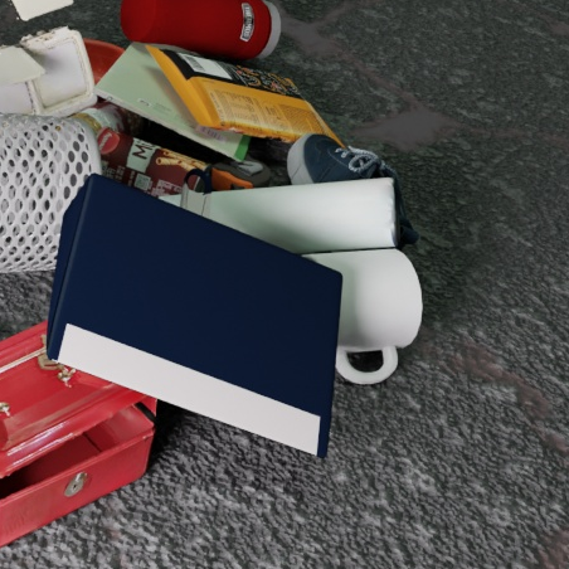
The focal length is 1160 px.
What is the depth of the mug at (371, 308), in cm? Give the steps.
Opposite edges: (364, 250), (364, 385)
Physical size parallel to the image plane ≈ 12.3 cm
Size in the image = 385 − 250 = 135 px
Distance = focal length × physical size ÷ size in the image = 1160 × 12.3 ÷ 135 = 105.7 cm
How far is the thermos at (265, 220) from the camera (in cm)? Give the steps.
Opposite edges: (159, 199), (392, 183)
Physical size parallel to the image plane ≈ 22.3 cm
Size in the image = √((392 − 159)² + (199 − 183)²) = 234 px
Distance = focal length × physical size ÷ size in the image = 1160 × 22.3 ÷ 234 = 110.5 cm
